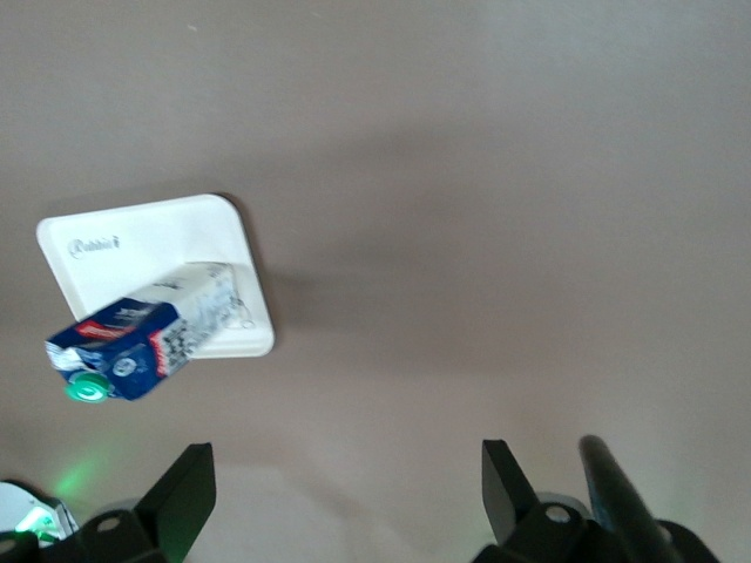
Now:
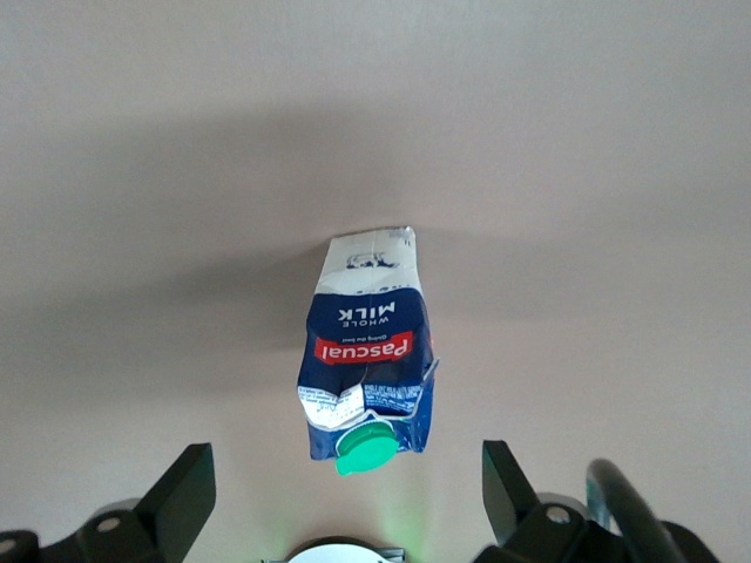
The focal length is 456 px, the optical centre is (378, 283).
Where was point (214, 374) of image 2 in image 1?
[517, 352]
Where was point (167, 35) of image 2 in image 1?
[544, 75]
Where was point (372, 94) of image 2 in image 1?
[716, 109]
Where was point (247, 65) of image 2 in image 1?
[605, 93]
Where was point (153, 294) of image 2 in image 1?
[483, 280]
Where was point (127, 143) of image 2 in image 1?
[493, 159]
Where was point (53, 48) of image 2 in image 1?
[456, 91]
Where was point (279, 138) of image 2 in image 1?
[621, 151]
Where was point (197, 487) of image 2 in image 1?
on the gripper
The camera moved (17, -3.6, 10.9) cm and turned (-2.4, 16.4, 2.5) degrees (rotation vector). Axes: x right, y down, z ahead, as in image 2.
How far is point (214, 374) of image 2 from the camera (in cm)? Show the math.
Match in image 1: (517, 352)
Lens distortion: small
Corrected for the turn = (517, 352) rotated by (2.4, -16.4, -2.5) degrees = (384, 327)
Parallax in x = 384 − 214 = 170 px
Pixels from centre = 384 − 378 = 6 px
Depth = (focal length × move right − pixels from centre × move ahead) / parallax = (456 × 17 − 6 × 10.9) / 170 = (7752 − 65.4) / 170 = 7686.6 / 170 = 45.2 cm
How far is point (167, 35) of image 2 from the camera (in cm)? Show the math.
Match in image 1: (544, 75)
Lens distortion: small
Corrected for the turn = (544, 75) rotated by (2.4, -16.4, -2.5) degrees = (399, 60)
Parallax in x = 399 − 167 = 232 px
Pixels from centre = 399 − 378 = 21 px
Depth = (focal length × move right − pixels from centre × move ahead) / parallax = (456 × 17 − 21 × 10.9) / 232 = (7752 − 228.9) / 232 = 7523.1 / 232 = 32.4 cm
